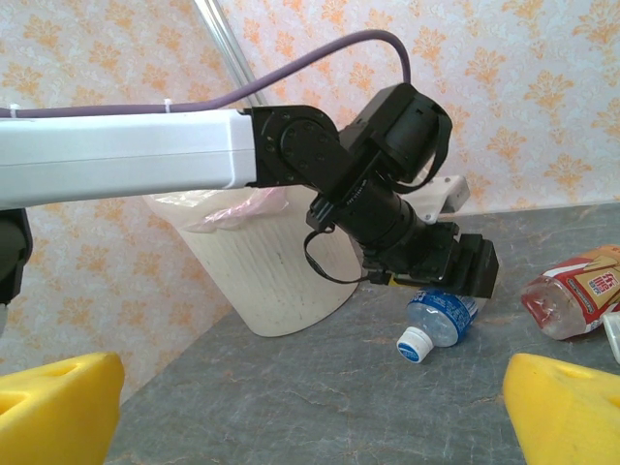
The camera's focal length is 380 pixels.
As the crow flies, the surface at [530, 232] to the surface at [204, 412] is 506 millimeters.
Looking at the surface at [204, 412] and the surface at [100, 204], the one further back is the surface at [100, 204].
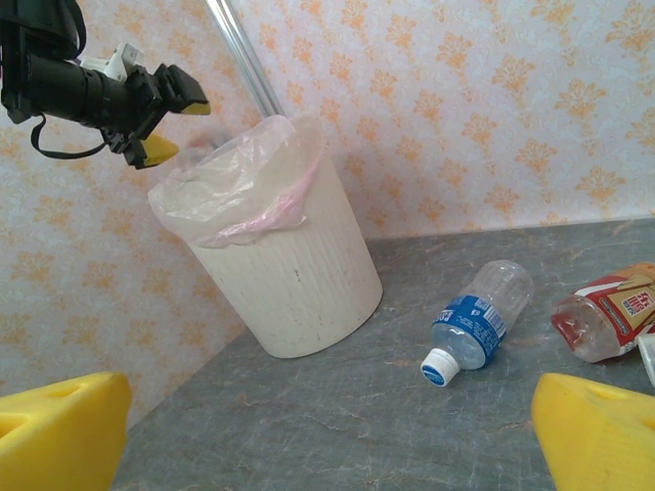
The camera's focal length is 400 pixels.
As the crow flies, the surface at [151, 346] to the surface at [445, 234] is 568 millimeters.
Looking at the surface at [211, 224] and the surface at [445, 234], the one further back is the surface at [445, 234].
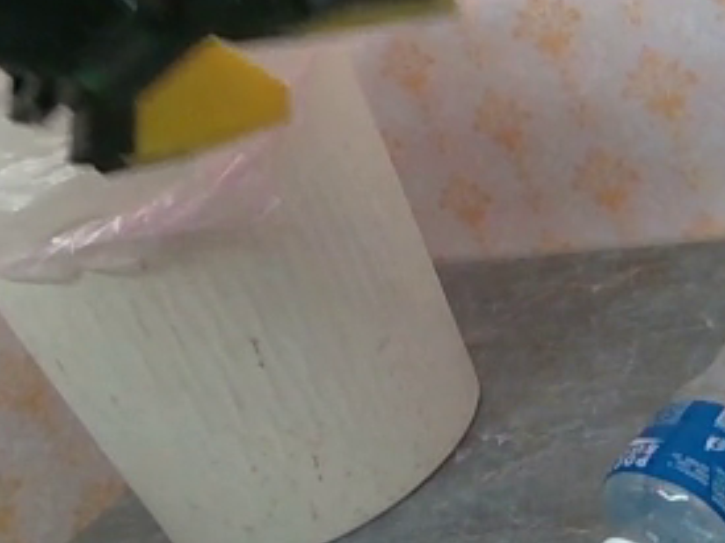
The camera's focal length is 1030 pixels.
As the crow flies, the surface at [32, 122] to the surface at [133, 6] is 80 millimeters.
Looking at the surface at [32, 122] and the surface at [320, 191], the one further back is the surface at [320, 191].
